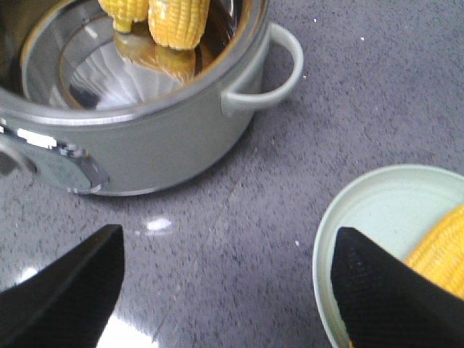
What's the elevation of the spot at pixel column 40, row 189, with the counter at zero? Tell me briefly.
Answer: It's 0.0 inches up.
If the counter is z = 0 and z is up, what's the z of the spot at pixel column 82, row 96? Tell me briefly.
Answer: Its height is 1.1 inches.
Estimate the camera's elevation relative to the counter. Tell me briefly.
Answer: The camera is at 12.5 inches.
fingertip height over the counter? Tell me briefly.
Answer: The drop is 7.7 inches.
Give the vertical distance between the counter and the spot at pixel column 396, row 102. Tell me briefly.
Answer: It's 0.0 inches up.
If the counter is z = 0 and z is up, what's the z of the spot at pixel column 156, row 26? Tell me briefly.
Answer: Its height is 3.6 inches.
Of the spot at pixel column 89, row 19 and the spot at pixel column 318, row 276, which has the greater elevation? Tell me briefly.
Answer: The spot at pixel column 89, row 19 is higher.
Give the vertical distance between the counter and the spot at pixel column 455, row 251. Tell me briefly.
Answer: Its height is 1.8 inches.
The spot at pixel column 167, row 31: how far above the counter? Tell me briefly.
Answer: It's 3.5 inches up.
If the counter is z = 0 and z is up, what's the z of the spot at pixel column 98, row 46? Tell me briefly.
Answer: It's 1.7 inches up.
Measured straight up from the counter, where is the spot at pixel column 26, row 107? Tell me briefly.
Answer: Its height is 5.2 inches.
